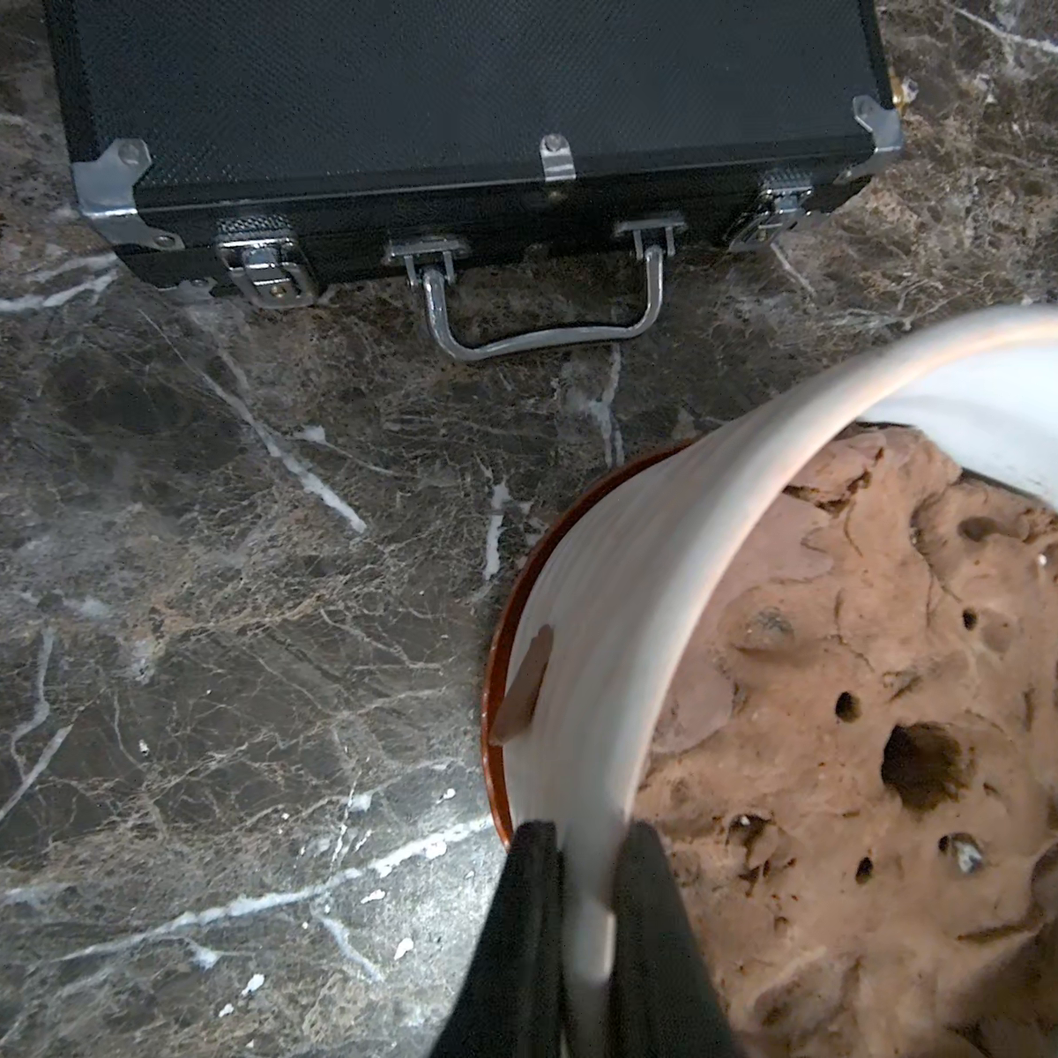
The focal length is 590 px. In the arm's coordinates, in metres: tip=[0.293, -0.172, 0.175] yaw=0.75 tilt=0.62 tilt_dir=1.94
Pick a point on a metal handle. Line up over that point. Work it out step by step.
Metal handle: at (587, 332)
Spot straight below the gripper: (588, 848)
Gap right in the picture ~ 0.040 m
Gap up in the picture ~ 0.142 m
Picture right, in the arm's axes = (cos(yaw), sin(yaw)) = (cos(0.75), sin(0.75)) = (0.732, 0.682)
Picture up, in the arm's axes = (-sin(yaw), cos(yaw)) = (-0.682, 0.732)
Move = gap right * picture right + gap up * picture up = 0.040 * (0.732, 0.682) + 0.142 * (-0.682, 0.732) = (-0.068, 0.131) m
Target = tip + move = (0.293, -0.172) + (-0.068, 0.131) = (0.225, -0.041) m
Length of the move = sqrt((-0.068)**2 + 0.131**2) = 0.148 m
Already lined up (within 0.02 m)? 0.148 >= 0.02, so no
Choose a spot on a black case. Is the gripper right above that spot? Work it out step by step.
Black case: at (323, 137)
Spot straight below the gripper: (588, 848)
Gap right in the picture ~ -0.062 m
Gap up in the picture ~ 0.175 m
Picture right, in the arm's axes = (cos(yaw), sin(yaw)) = (cos(0.75), sin(0.75)) = (0.732, 0.682)
Picture up, in the arm's axes = (-sin(yaw), cos(yaw)) = (-0.682, 0.732)
Move = gap right * picture right + gap up * picture up = -0.062 * (0.732, 0.682) + 0.175 * (-0.682, 0.732) = (-0.165, 0.086) m
Target = tip + move = (0.293, -0.172) + (-0.165, 0.086) = (0.128, -0.086) m
Length of the move = sqrt((-0.165)**2 + 0.086**2) = 0.186 m
Lined up (within 0.02 m)? 0.186 >= 0.02, so no
